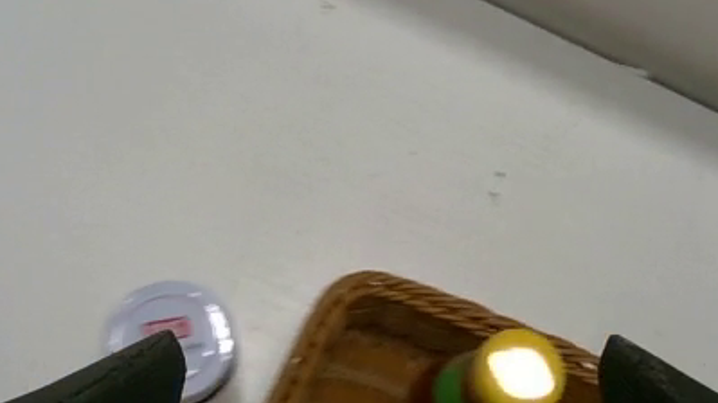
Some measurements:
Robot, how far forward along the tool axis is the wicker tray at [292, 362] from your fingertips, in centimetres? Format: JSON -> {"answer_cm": 12.0}
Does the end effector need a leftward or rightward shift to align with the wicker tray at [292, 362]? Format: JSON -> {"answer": "left"}
